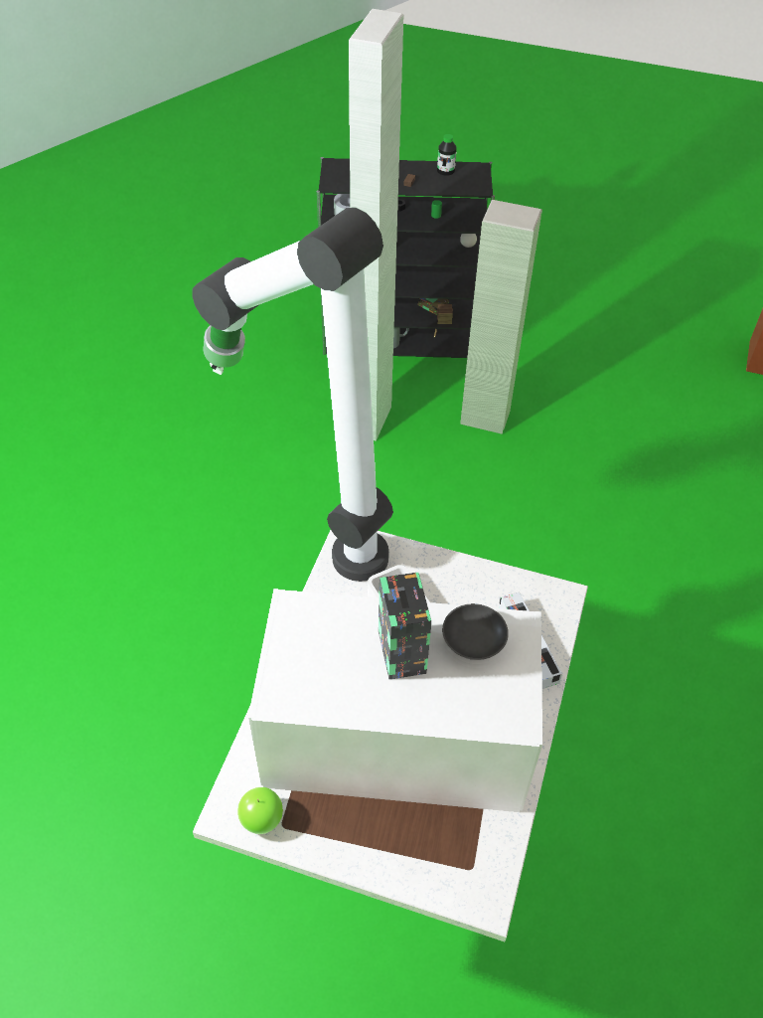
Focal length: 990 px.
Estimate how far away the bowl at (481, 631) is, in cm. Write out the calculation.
Physical size ≈ 11.3 cm
Endpoints: (442, 631), (508, 631)
Size in the image = 508 − 442 = 66 px
Depth = focal length × physical size ÷ size in the image = 990 × 11.3 ÷ 66 = 169.5 cm
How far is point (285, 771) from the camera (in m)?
1.762
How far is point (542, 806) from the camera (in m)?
2.572
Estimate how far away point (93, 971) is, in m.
2.301
